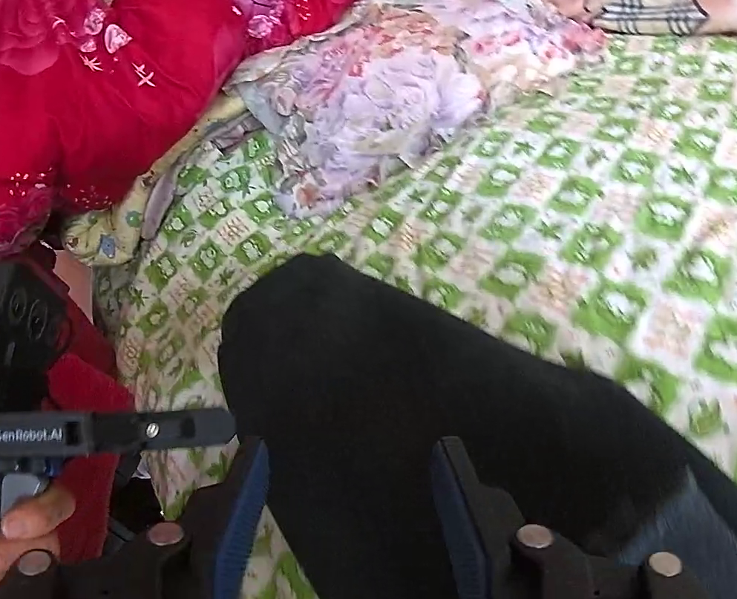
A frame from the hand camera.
The spot at pixel <336, 296> is at a depth of 31.6 cm.
The range from the camera to the spot at pixel <305, 488> is 21.8 cm.
The image puts the spot at pixel <436, 275> at a depth of 34.7 cm.
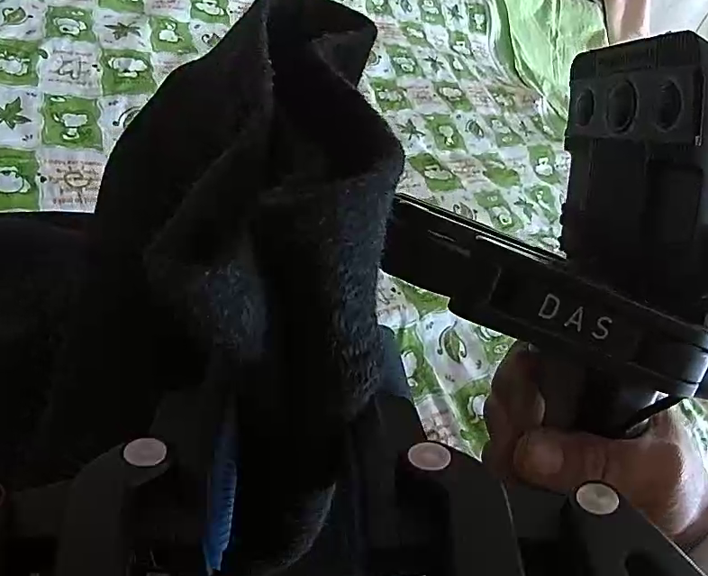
The spot at pixel <209, 335> is at a depth of 9.9 cm.
The range from the camera to the spot at pixel <510, 164> is 52.1 cm.
The image puts the spot at pixel <652, 483> at a depth of 16.5 cm.
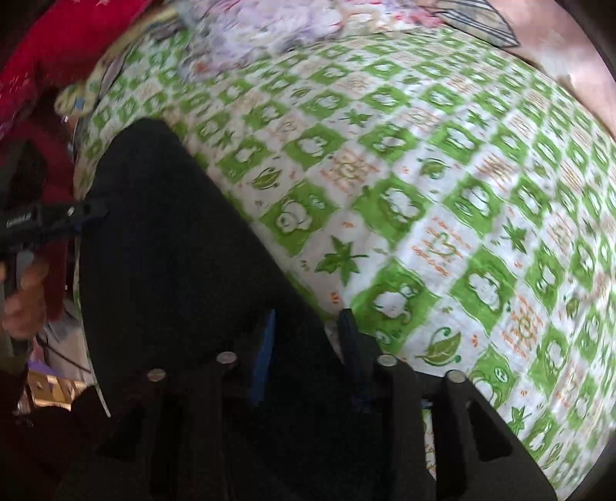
The spot at pixel <276, 204> is at a depth of 15.6 cm.
The range from the camera to the spot at pixel <143, 296> is 11.4 cm.
The image puts the spot at pixel <405, 89> at a depth of 18.2 cm.
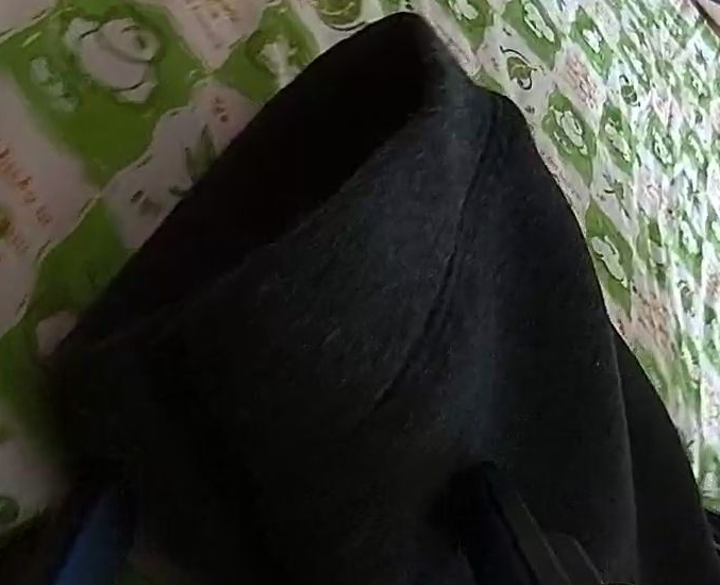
The spot at pixel <113, 385> is at a depth of 9.4 cm.
The range from the camera to the spot at pixel <14, 491> is 9.2 cm.
The image puts the spot at pixel <156, 353> at a depth of 9.2 cm.
